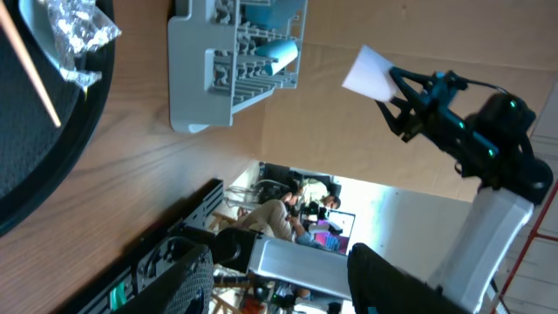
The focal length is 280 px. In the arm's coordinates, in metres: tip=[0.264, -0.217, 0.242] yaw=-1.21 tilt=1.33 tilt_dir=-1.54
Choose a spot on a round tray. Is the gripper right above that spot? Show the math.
Round tray: at (41, 148)
Where the gripper would land: left of the picture
Offset right in the picture ≈ 0.084 m
Offset up in the picture ≈ -0.084 m
Picture right, in the arm's axes = (cos(yaw), sin(yaw)) = (cos(-1.21), sin(-1.21)) = (0.353, -0.936)
Picture up, in the arm's axes = (-sin(yaw), cos(yaw)) = (0.936, 0.353)
Move = offset right * picture right + offset up * picture up = 0.084 * (0.353, -0.936) + (-0.084) * (0.936, 0.353) = (-0.049, -0.108) m
Goal = tip + move = (0.264, -0.217) + (-0.049, -0.108) = (0.215, -0.325) m
Distance to move = sqrt((-0.049)^2 + (-0.108)^2) = 0.119 m
Lined up (within 0.02 m)? 0.119 >= 0.02, so no
